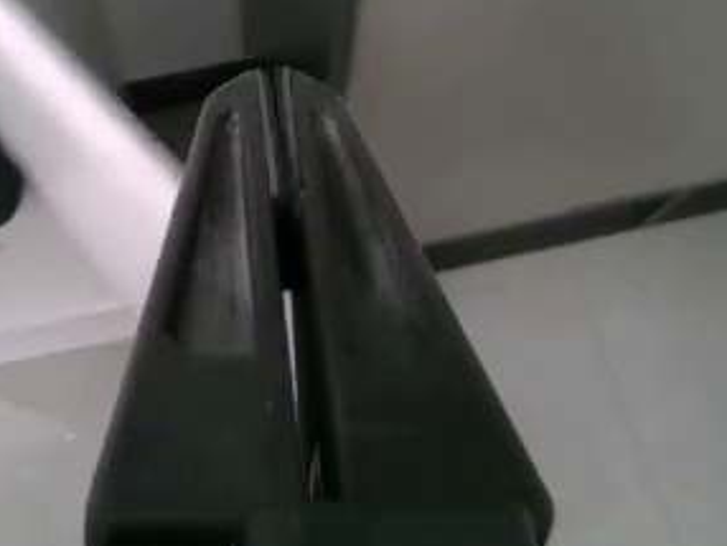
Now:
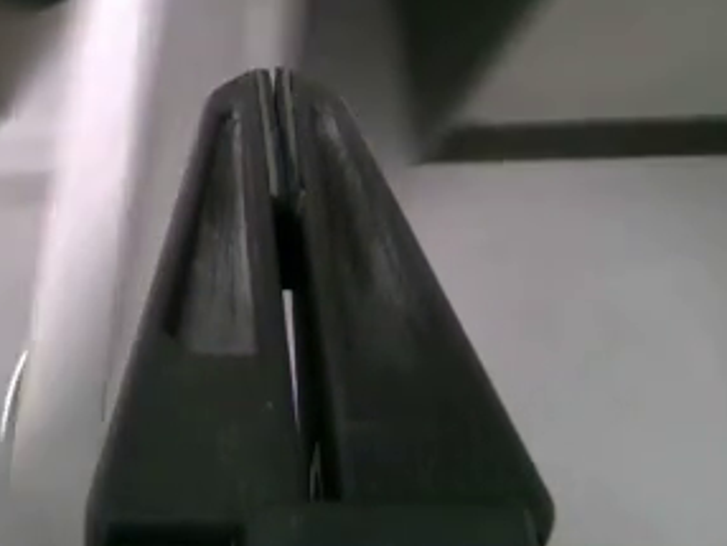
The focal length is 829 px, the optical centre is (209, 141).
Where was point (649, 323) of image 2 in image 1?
[548, 419]
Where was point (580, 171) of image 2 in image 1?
[456, 281]
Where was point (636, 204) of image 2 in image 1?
[513, 304]
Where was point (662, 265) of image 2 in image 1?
[548, 359]
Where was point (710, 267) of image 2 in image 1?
[593, 352]
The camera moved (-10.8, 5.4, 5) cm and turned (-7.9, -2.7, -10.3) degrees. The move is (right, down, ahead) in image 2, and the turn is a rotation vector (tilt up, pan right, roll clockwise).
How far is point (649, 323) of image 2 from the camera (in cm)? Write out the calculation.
In image 1: (548, 419)
Lens distortion: small
Without the rotation = (548, 419) rotated by (7.9, 2.7, 10.3) degrees = (535, 359)
Shift in x = 535 - 649 = -114 px
Pixels from centre = 535 - 209 = 326 px
Depth = (focal length * move right - pixels from centre * move ahead) / shift = (829 * (-10.8) - 326 * 5) / (-114) = (-8953.2 - 1630) / (-114) = -10583.2 / (-114) = 92.8 cm
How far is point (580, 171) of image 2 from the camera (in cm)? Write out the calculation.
In image 1: (456, 281)
Lens distortion: small
Without the rotation = (456, 281) rotated by (7.9, 2.7, 10.3) degrees = (475, 212)
Shift in x = 475 - 580 = -105 px
Pixels from centre = 475 - 209 = 266 px
Depth = (focal length * move right - pixels from centre * move ahead) / shift = (829 * (-10.8) - 266 * 5) / (-105) = (-8953.2 - 1330) / (-105) = -10283.2 / (-105) = 97.9 cm
